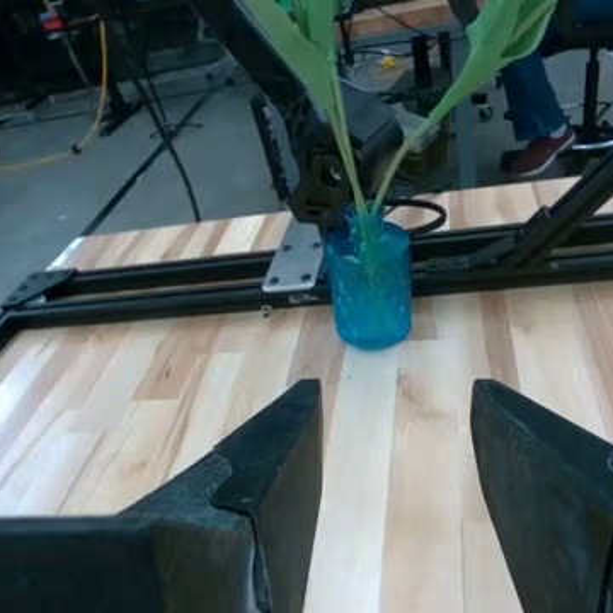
how far ahead along the gripper direction is the blue vase @ (x=368, y=271)
Tell me briefly.
The approach depth from the fingertips to the blue vase @ (x=368, y=271) is about 29.6 centimeters.
Is the gripper's aim off the blue vase @ (x=368, y=271) by no more than 3 centimeters?
No.
